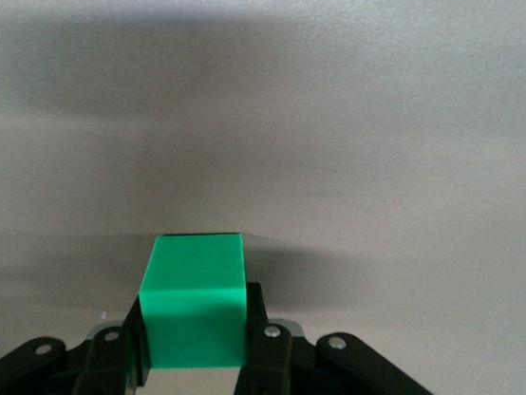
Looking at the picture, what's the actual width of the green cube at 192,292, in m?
roughly 0.036 metres
